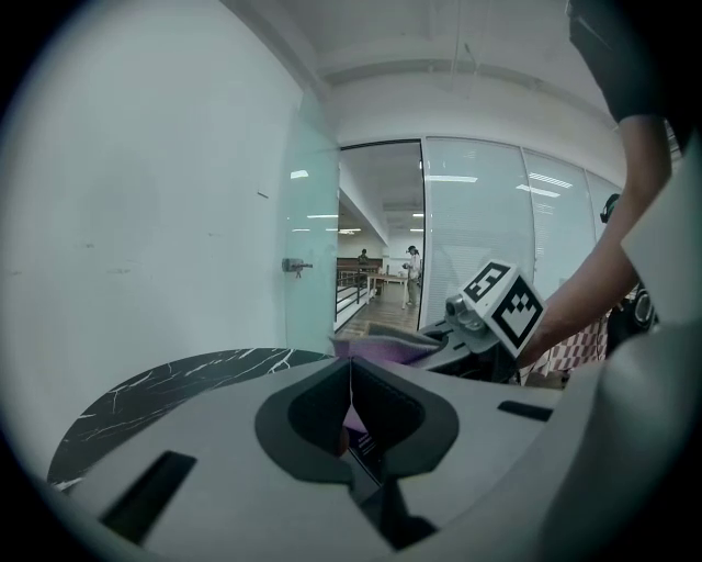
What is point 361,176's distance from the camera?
2.07 meters

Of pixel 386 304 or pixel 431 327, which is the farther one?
pixel 386 304

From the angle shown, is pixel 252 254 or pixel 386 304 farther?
pixel 386 304

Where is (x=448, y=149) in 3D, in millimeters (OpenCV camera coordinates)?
(1005, -1330, 1295)

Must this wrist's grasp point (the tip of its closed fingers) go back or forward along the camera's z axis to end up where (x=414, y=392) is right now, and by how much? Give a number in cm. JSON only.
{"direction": "back", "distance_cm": 4.9}

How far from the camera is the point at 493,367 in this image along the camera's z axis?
4.90 inches

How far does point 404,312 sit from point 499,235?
2390 millimetres

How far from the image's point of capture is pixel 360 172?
2.00 m

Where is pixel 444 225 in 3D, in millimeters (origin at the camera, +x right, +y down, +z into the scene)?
(892, -506, 1398)

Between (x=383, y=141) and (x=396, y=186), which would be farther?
(x=396, y=186)

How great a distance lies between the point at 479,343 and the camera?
132 millimetres

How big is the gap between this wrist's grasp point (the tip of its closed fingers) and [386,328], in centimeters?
9.4

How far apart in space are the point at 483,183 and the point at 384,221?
65.64 inches

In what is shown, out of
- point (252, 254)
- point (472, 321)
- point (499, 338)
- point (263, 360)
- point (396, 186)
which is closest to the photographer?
point (499, 338)

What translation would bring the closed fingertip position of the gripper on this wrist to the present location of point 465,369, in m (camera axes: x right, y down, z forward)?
(0.111, 0.040, 0.028)

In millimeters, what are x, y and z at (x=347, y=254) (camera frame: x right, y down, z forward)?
(-64, -523, 3425)

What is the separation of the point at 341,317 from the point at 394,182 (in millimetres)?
2372

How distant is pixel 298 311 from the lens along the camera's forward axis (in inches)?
48.83

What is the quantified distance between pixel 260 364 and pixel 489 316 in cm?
56.3

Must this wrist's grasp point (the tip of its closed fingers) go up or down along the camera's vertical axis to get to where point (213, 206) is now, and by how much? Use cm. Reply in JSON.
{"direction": "up", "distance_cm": 37.6}

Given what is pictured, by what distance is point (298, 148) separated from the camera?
1.03 m

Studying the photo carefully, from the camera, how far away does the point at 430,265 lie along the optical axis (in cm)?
147.3

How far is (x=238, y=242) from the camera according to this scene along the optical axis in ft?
2.40

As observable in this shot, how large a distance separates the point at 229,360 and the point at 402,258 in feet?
10.23

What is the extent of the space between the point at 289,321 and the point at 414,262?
2373 mm

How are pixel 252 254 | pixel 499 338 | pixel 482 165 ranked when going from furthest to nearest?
pixel 482 165 > pixel 252 254 > pixel 499 338

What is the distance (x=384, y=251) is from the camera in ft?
10.45
